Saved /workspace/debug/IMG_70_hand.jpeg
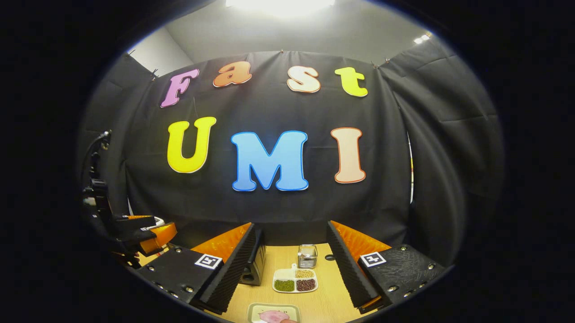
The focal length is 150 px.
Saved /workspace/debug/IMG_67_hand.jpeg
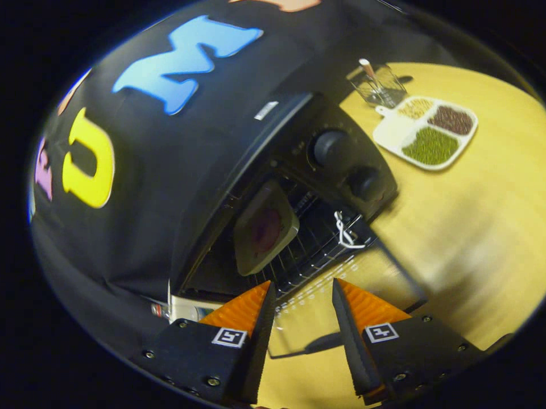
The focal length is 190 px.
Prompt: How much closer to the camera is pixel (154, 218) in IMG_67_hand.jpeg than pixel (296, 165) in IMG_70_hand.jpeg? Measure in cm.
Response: 14.3 cm

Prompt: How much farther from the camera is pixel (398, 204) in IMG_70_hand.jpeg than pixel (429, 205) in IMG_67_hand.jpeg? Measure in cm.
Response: 45.3 cm

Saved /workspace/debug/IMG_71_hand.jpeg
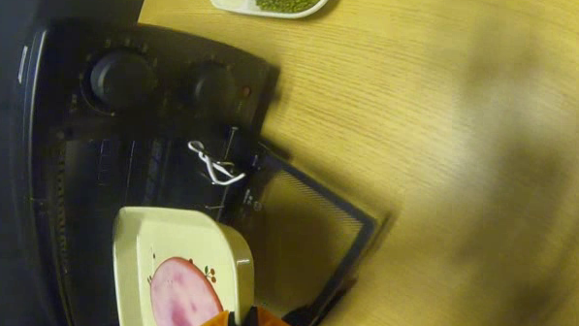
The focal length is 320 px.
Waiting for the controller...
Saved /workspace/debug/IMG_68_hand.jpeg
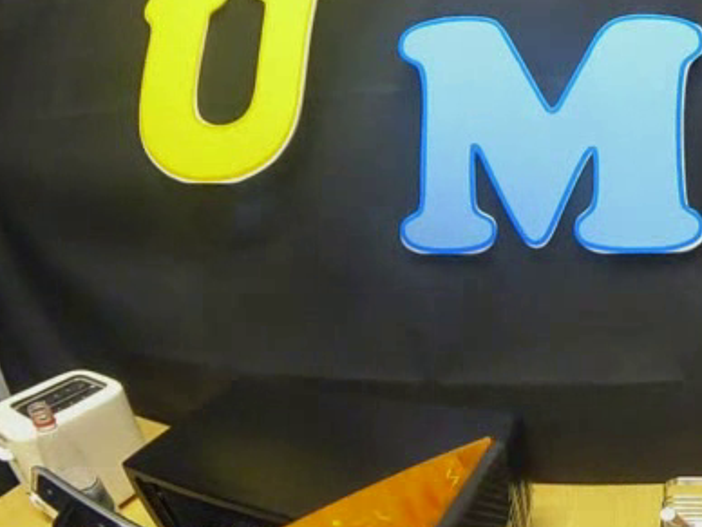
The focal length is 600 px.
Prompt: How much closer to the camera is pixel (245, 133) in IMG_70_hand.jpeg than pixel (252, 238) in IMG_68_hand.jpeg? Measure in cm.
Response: 13.3 cm

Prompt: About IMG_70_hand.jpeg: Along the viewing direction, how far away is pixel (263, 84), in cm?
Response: approximately 62.6 cm

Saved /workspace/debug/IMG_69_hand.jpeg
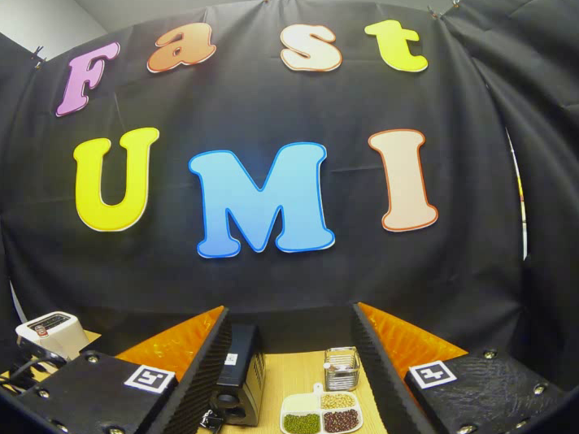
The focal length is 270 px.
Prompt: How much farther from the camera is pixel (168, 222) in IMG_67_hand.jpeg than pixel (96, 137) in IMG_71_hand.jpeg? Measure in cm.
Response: 36.1 cm

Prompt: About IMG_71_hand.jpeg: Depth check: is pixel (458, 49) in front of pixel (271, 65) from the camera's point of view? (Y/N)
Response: Y

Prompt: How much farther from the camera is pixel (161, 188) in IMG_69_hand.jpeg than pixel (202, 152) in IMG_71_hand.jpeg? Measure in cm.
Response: 39.1 cm

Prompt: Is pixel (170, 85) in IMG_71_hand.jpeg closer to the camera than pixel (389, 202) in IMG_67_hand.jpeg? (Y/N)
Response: Y

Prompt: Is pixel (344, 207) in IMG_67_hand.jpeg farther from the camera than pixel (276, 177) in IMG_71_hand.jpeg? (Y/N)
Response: N

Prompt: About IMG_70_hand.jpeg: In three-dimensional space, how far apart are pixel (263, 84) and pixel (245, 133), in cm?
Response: approximately 31.5 cm

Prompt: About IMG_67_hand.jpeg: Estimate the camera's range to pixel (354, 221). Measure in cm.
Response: approximately 19.8 cm

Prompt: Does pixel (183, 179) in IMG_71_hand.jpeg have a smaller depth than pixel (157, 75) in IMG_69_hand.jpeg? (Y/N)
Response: Y

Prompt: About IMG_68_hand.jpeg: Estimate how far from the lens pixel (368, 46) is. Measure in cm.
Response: approximately 64.0 cm

